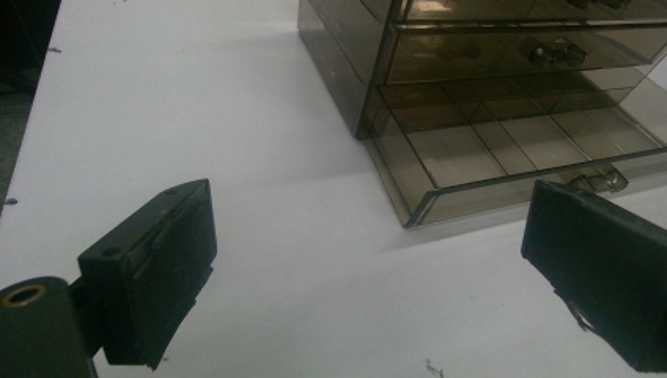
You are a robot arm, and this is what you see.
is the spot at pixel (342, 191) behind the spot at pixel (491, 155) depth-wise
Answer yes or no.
no
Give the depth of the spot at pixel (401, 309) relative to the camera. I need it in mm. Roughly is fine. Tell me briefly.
The spot at pixel (401, 309) has a depth from the camera of 144 mm.
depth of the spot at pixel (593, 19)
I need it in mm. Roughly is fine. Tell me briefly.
The range from the camera to the spot at pixel (593, 19) is 194 mm.
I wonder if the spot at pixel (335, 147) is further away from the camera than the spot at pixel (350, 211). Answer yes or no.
yes
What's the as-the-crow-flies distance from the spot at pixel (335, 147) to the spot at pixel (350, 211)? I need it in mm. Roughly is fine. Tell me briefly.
Between the spot at pixel (335, 147) and the spot at pixel (350, 211), the distance is 47 mm.
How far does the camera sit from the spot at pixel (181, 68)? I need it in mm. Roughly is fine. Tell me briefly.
From the lens, the spot at pixel (181, 68) is about 230 mm away.
